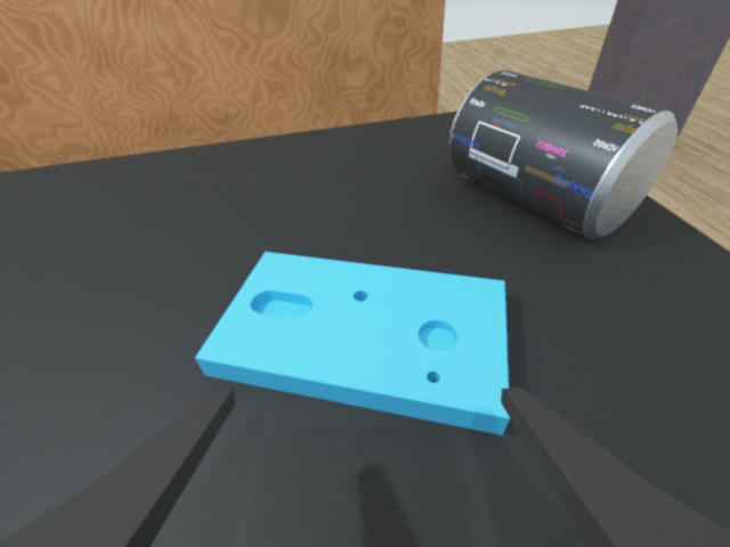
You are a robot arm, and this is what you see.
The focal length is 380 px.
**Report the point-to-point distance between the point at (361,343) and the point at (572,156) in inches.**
5.8 inches

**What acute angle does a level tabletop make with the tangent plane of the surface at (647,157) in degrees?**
90 deg

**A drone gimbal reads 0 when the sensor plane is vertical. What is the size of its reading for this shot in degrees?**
43 deg

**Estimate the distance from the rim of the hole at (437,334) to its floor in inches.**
0.2 inches

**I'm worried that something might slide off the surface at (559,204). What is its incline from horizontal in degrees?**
76 deg

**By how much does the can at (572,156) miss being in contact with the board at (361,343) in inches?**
2.4 inches

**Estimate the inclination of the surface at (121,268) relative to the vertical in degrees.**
90 deg

